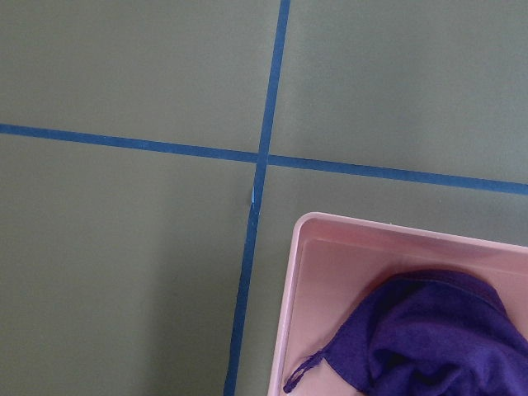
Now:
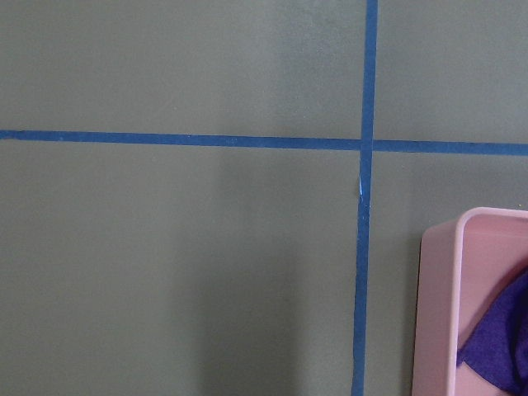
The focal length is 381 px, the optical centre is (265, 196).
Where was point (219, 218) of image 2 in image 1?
[124, 214]
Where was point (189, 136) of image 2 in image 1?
[105, 138]
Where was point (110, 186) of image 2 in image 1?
[28, 177]
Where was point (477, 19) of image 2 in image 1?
[368, 58]
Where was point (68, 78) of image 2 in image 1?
[4, 77]
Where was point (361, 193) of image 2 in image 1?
[253, 201]
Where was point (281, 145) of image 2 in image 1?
[187, 153]
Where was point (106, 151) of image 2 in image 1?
[28, 145]
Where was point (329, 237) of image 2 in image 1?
[220, 239]
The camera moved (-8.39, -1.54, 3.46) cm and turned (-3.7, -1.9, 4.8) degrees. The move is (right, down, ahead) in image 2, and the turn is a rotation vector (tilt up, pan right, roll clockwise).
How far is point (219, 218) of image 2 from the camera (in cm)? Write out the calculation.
Same point in image 1: (124, 214)
Lens distortion: small
Corrected for the turn = (124, 214) rotated by (3.7, 1.9, -4.8) degrees = (139, 200)
Parallax in x = 139 - 219 = -80 px
Pixels from centre = 139 - 265 = -126 px
Depth = (focal length × move right - pixels from centre × move ahead) / parallax = (381 × (-8.39) - (-126) × 3.46) / (-80) = (-3196.59 - (-435.96)) / (-80) = -2760.63 / (-80) = 34.5 cm
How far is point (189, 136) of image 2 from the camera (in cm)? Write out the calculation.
Same point in image 1: (105, 138)
Lens distortion: small
Corrected for the turn = (105, 138) rotated by (3.7, 1.9, -4.8) degrees = (113, 127)
Parallax in x = 113 - 189 = -76 px
Pixels from centre = 113 - 265 = -152 px
Depth = (focal length × move right - pixels from centre × move ahead) / parallax = (381 × (-8.39) - (-152) × 3.46) / (-76) = (-3196.59 - (-525.92)) / (-76) = -2670.67 / (-76) = 35.1 cm
